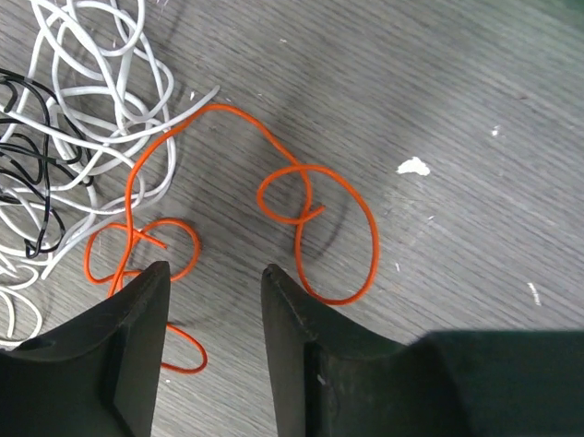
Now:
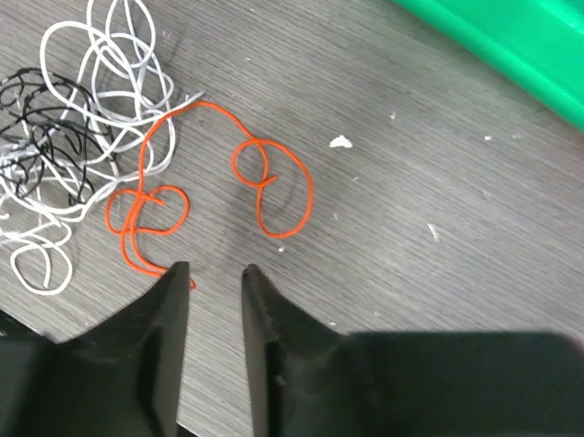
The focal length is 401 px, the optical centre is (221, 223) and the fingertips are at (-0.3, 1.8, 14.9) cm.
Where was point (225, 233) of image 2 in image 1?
[244, 282]
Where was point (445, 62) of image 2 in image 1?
out of view
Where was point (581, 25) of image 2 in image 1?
out of view
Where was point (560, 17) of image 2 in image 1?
out of view
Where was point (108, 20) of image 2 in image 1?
out of view
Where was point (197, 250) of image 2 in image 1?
[207, 303]
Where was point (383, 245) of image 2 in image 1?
[460, 307]
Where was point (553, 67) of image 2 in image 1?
out of view
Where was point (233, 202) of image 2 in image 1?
[256, 242]
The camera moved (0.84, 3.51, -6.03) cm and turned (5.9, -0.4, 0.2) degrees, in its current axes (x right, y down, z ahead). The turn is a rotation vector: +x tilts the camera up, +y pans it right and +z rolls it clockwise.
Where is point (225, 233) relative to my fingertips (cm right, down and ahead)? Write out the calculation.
Match in image 1: (244, 282)
Lens distortion: small
Without the rotation = (244, 282) rotated by (-5.9, 0.4, -0.2) degrees = (248, 325)
Disparity in y = 325 − 233 = 92 px
Pixels from centre = 325 − 223 = 102 px
Depth = (focal length × move down − pixels from centre × move ahead) ÷ disparity = (401 × 3.51 − 102 × (-6.03)) ÷ 92 = (1407.51 − (-615.06)) ÷ 92 = 2022.57 ÷ 92 = 22.0 cm
Right of the camera = (x − centre x) × depth ÷ focal length = (225 − 221) × 22.0 ÷ 401 = 0.2 cm
Down from the camera = (y − centre y) × depth ÷ focal length = (233 − 223) × 22.0 ÷ 401 = 0.5 cm
From the fingertips = (right, down, depth) − fingertips = (0.2, 0.5, 22.0) − (-0.3, 1.8, 14.9) = (0.5, -1.3, 7.1) cm
Between the fingers? no
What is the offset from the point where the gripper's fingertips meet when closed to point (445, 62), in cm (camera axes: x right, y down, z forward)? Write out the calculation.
Match in image 1: out of view, so can't triangulate
Depth ≈ 18.6 cm
Right of the camera ≈ 10.5 cm
Down from the camera ≈ -7.6 cm
From the fingertips = (right, down, depth) − fingertips = (10.5, -7.6, 18.6) − (-0.3, 1.8, 14.9) = (10.8, -9.4, 3.7) cm
Between the fingers? no
